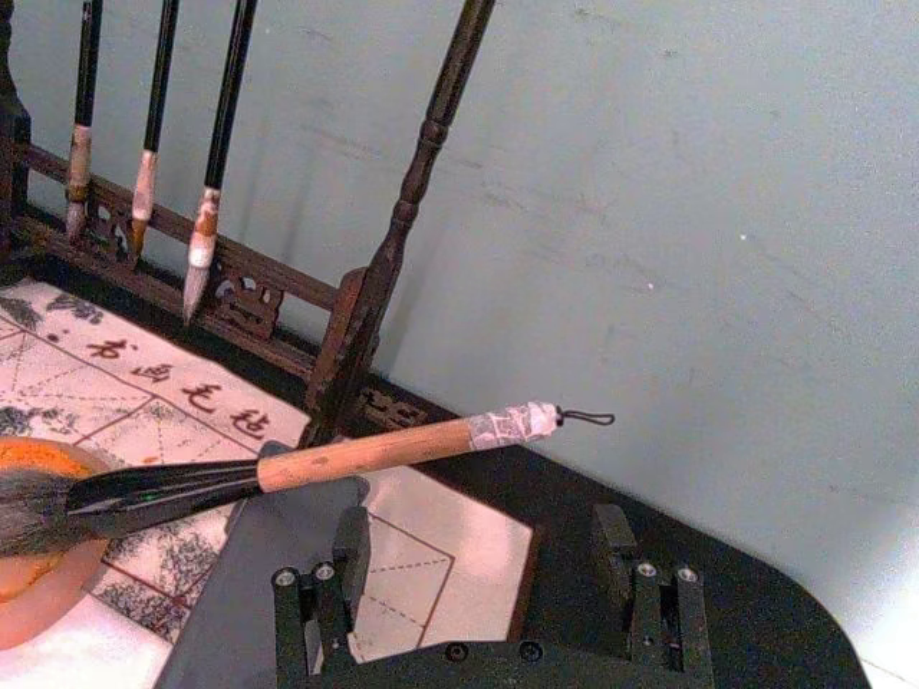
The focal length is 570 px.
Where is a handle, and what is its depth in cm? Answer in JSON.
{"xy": [532, 422], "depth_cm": 20.9}
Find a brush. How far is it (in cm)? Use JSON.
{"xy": [203, 244], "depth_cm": 30.5}
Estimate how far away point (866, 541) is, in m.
0.41
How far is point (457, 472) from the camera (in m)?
0.39
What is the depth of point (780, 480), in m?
0.41
